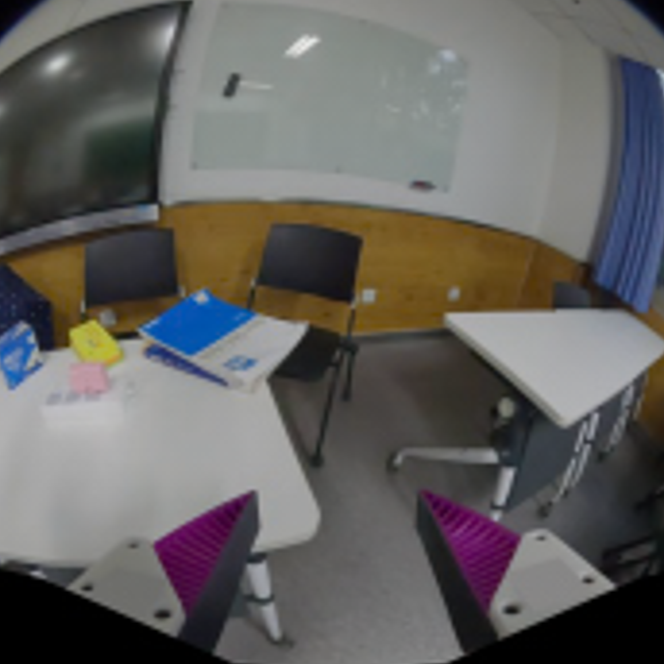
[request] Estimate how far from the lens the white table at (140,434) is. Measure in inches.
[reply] Approx. 17.2 inches.
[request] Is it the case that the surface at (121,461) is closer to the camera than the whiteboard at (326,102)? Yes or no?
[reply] Yes.
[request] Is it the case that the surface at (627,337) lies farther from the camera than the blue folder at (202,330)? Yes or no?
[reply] Yes.
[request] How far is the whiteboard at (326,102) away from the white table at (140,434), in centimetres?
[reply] Approx. 165.6 centimetres.
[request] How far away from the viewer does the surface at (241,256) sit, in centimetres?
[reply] Approx. 168.1 centimetres.
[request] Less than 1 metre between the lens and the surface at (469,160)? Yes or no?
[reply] No.
